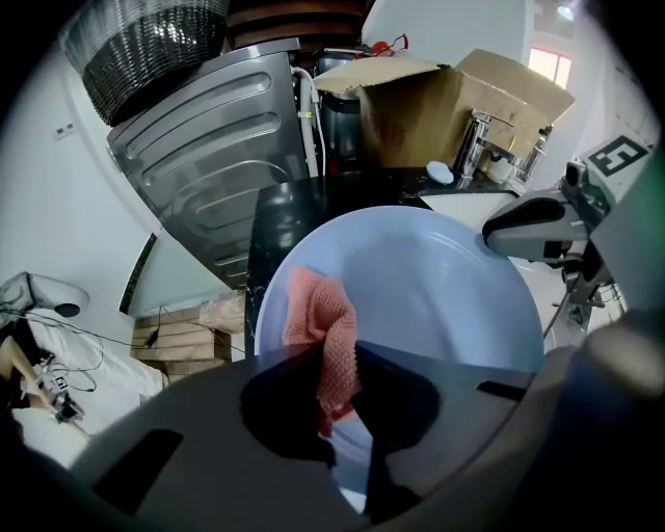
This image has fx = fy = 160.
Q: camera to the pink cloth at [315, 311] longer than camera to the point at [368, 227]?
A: No.
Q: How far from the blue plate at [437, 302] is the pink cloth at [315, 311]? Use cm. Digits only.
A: 13.4
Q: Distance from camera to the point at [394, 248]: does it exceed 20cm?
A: No.
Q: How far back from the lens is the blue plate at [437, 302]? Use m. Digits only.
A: 0.152
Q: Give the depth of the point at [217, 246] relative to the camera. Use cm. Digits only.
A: 50.6
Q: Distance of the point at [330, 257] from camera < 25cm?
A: Yes.
